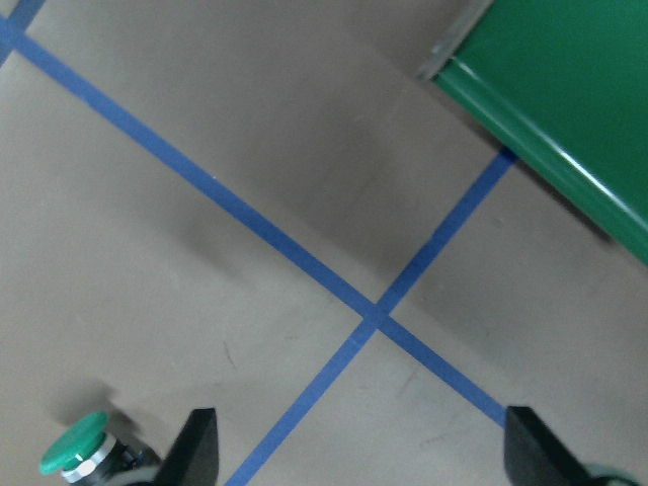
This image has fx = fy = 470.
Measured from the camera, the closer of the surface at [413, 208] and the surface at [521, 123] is the surface at [521, 123].
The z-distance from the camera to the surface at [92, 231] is 25.0 centimeters.
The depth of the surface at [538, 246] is 26.3 centimeters.
